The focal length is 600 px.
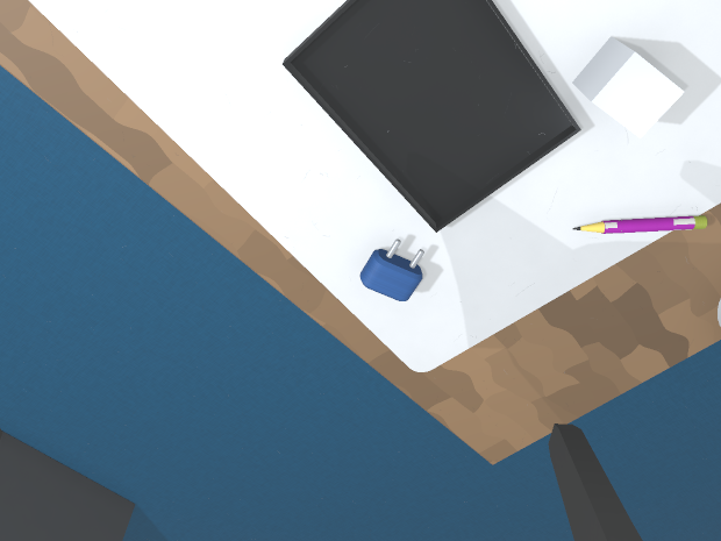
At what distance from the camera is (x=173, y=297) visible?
5.300 ft

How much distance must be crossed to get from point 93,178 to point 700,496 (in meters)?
2.167

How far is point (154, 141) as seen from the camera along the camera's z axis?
15.50 inches

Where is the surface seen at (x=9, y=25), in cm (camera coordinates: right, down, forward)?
(-20.7, -14.5, 35.4)

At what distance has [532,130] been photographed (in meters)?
0.387

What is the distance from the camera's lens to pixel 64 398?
5.980 ft

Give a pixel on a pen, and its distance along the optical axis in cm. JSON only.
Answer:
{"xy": [647, 225], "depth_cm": 41.9}

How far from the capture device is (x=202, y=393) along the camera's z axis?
181.3 cm

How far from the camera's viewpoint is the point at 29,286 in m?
1.595

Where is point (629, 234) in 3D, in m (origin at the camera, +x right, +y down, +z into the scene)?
(0.193, -0.026, 0.433)

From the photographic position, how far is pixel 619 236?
0.434m

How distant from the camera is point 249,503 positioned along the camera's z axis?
2105mm

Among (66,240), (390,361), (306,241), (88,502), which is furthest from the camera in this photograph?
(88,502)

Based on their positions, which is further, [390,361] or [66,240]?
[66,240]

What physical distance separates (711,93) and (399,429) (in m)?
1.646

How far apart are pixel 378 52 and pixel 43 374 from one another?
68.84 inches

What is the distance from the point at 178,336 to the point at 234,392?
0.254 m

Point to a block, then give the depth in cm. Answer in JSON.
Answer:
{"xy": [627, 87], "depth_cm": 33.8}

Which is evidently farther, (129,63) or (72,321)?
(72,321)

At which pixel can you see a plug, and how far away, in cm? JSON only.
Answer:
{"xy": [392, 273], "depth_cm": 42.6}

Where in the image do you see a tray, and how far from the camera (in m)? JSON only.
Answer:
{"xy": [433, 93], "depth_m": 0.374}
